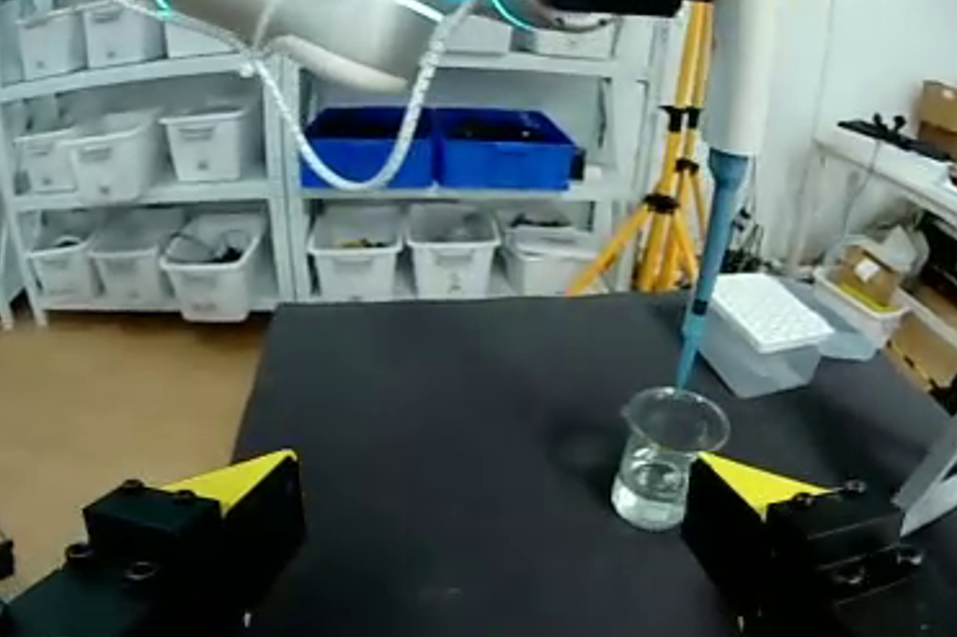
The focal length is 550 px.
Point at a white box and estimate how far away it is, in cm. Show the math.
Location: (352, 272)
Edge pixels: (308, 252), (401, 252)
Size in the image = 401 − 308 = 93 px
True size ≈ 30.0 cm
Depth = focal length × true size / size in the image = 550 × 30.0 / 93 = 177.4 cm
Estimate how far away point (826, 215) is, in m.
2.576
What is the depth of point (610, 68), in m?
1.591
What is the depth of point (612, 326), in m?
0.571
